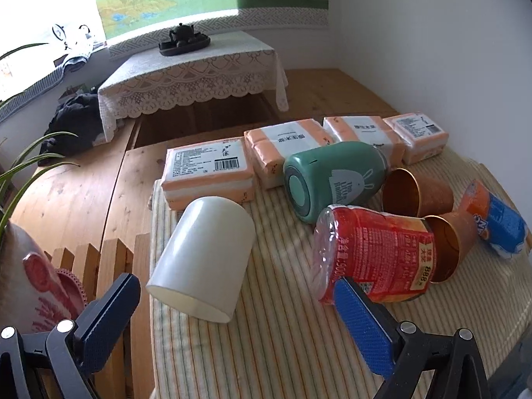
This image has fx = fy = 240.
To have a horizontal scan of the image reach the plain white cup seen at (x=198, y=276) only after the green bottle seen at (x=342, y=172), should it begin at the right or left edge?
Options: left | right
right
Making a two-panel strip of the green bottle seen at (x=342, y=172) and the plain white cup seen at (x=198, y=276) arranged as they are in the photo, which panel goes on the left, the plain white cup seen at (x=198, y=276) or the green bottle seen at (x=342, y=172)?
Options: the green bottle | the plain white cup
the plain white cup
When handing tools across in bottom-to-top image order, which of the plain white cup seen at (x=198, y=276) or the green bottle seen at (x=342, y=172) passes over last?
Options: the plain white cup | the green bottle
the green bottle
